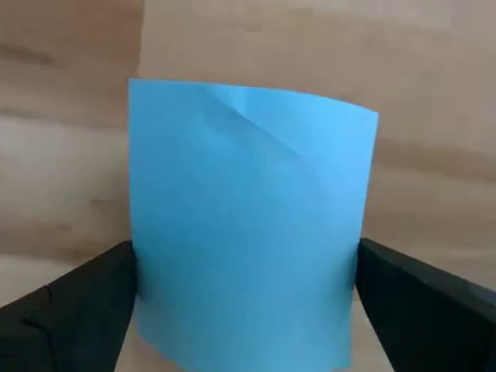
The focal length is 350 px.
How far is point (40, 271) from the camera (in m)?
0.111
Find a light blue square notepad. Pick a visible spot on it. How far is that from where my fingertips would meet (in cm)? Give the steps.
Where the fingertips would meet: pixel (250, 255), depth ≈ 10.9 cm
Light blue square notepad: pixel (251, 155), depth ≈ 7.8 cm
Ahead = object depth − fingertip depth = 7.8 − 10.9 = -3.1 cm
Right of the fingertips ≈ -0.3 cm
Down from the fingertips ≈ -2.7 cm
Total distance = √(ahead² + right² + down²) = √((-3.1)² + (-0.3)² + (-2.7)²) = 4.1 cm
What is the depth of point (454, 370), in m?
0.067
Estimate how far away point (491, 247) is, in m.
0.113
